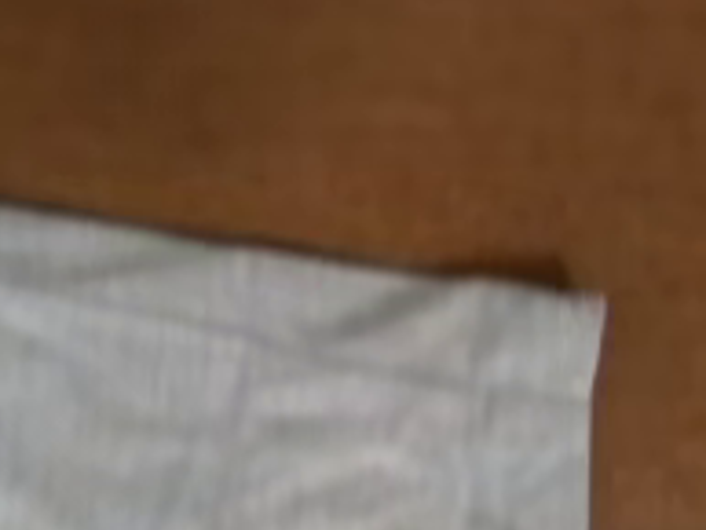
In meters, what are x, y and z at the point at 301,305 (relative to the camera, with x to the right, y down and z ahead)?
(-0.010, 0.008, 0.229)

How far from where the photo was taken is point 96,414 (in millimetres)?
224

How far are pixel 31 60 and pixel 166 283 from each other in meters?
0.053

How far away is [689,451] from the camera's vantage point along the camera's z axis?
0.746 feet

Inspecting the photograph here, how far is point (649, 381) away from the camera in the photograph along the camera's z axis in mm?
230

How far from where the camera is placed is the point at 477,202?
0.770ft

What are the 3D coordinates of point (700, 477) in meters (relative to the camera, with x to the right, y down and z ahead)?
(0.066, 0.041, 0.227)

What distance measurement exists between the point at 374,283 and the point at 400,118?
0.110ft

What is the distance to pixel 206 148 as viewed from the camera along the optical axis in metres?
0.235

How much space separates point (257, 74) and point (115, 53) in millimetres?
29

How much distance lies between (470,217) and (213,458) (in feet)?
0.223

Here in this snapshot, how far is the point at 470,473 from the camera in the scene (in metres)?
0.224

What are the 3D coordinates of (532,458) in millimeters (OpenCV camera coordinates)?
(34, 37, 224)

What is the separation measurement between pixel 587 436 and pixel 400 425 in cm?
3.5

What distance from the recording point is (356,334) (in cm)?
22.8

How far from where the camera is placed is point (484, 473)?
22.4 cm

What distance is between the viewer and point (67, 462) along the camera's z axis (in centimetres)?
22.2

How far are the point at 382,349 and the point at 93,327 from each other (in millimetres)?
56
